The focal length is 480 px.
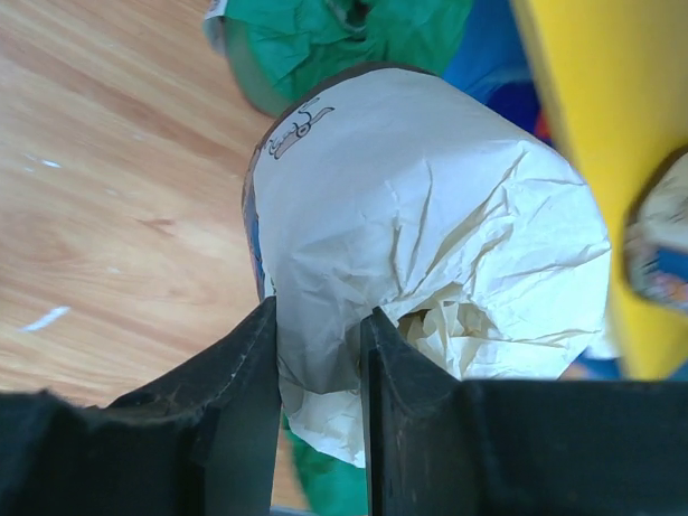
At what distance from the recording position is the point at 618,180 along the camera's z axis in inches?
11.67

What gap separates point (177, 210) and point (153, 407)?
0.291 m

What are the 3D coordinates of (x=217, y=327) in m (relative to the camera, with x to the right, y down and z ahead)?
(-0.099, 0.054, 0.376)

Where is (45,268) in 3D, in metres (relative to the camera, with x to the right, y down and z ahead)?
(-0.199, 0.007, 0.316)

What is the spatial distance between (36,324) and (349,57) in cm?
27.2

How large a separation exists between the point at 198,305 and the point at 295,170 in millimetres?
243

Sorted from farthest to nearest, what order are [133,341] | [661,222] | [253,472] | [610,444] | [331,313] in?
[133,341]
[661,222]
[331,313]
[253,472]
[610,444]

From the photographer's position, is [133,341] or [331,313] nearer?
[331,313]

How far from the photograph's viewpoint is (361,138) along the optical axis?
14.6cm

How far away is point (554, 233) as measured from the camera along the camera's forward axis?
14.3 cm

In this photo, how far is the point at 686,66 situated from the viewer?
11.44 inches

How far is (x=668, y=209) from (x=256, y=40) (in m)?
0.251

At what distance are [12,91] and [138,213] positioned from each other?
0.100m

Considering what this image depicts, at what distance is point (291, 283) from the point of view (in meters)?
0.132

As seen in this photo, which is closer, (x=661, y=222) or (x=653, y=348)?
(x=661, y=222)

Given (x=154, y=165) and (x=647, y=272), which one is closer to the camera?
(x=647, y=272)

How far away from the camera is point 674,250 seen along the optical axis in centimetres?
27.8

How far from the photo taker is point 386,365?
9.1 cm

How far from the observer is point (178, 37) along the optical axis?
0.306 m

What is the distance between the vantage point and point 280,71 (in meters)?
0.226

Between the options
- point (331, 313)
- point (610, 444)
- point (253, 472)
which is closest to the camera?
point (610, 444)

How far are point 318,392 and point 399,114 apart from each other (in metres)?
0.087

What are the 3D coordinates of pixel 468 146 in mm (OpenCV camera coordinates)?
(34, -31, 132)
